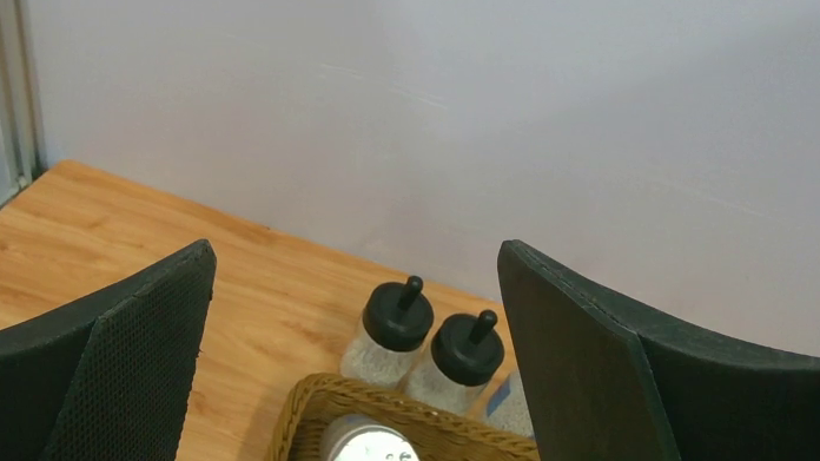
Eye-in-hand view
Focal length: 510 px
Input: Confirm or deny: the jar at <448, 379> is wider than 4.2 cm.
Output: Yes
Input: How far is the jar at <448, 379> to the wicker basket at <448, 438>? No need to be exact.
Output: 5 cm
